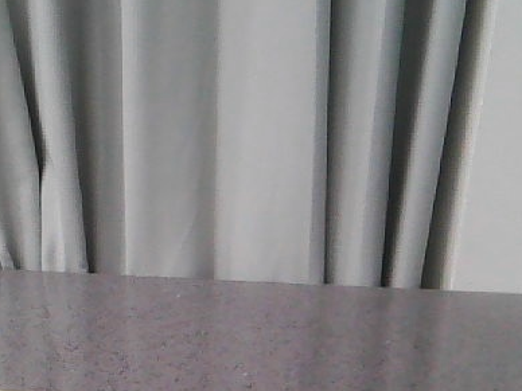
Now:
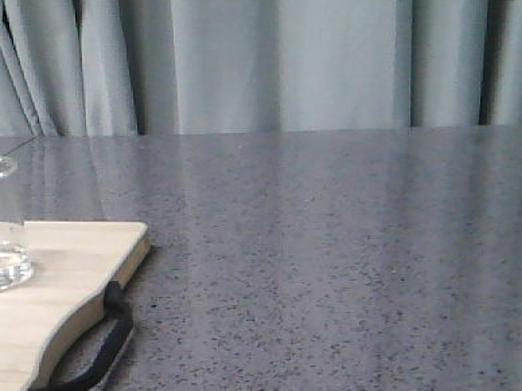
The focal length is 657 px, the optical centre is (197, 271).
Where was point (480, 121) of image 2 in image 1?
[382, 281]
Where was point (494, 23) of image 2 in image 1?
[392, 202]
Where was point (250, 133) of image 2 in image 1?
[188, 280]
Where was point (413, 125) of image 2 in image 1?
[326, 282]
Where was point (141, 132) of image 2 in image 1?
[91, 269]
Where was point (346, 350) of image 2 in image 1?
out of view
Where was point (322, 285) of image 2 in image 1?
out of view
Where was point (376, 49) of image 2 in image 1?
[295, 217]
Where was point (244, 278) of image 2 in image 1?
out of view
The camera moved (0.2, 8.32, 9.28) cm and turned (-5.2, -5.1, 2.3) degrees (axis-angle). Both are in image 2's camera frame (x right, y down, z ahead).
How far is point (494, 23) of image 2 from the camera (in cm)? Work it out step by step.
Same point in image 1: (392, 202)
Lens distortion: small
With the camera's turn undone = (392, 202) rotated by (5.2, 5.1, -2.3) degrees = (457, 128)
Disparity in y = 128 − 23 = 105 px
Pixels from centre = 128 − 271 = -143 px
Depth = (focal length × move down − pixels from centre × move ahead) ÷ disparity = (657 × 8.32 − (-143) × 9.28) ÷ 105 = (5466.24 − (-1327.04)) ÷ 105 = 6793.28 ÷ 105 = 64.7 cm
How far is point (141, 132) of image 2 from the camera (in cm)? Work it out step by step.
Same point in image 1: (91, 269)
Lens distortion: small
With the camera's turn undone = (91, 269) rotated by (5.2, 5.1, -2.3) degrees = (149, 213)
Disparity in y = 213 − 132 = 81 px
Pixels from centre = 213 − 271 = -58 px
Depth = (focal length × move down − pixels from centre × move ahead) ÷ disparity = (657 × 8.32 − (-58) × 9.28) ÷ 81 = (5466.24 − (-538.24)) ÷ 81 = 6004.48 ÷ 81 = 74.1 cm
